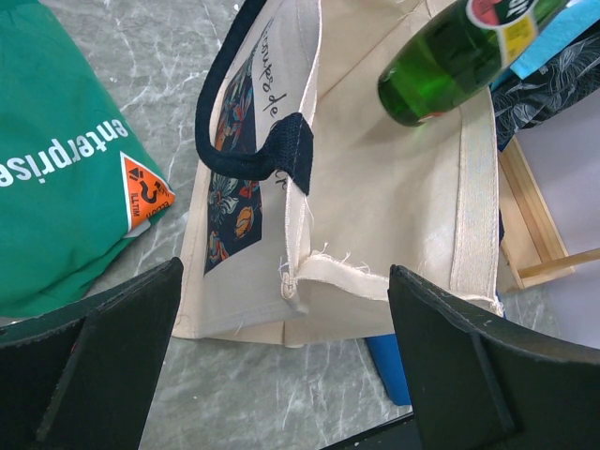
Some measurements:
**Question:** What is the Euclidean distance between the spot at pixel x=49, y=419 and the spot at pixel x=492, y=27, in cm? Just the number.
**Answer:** 30.1

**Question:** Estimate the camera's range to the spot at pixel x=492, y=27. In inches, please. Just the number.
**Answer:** 9.5

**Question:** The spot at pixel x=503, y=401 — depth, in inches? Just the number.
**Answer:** 2.6

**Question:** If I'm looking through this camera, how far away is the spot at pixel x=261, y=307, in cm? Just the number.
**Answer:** 25.0

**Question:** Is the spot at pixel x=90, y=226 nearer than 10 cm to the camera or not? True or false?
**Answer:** false

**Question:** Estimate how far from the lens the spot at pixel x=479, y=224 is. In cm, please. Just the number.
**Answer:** 25.9

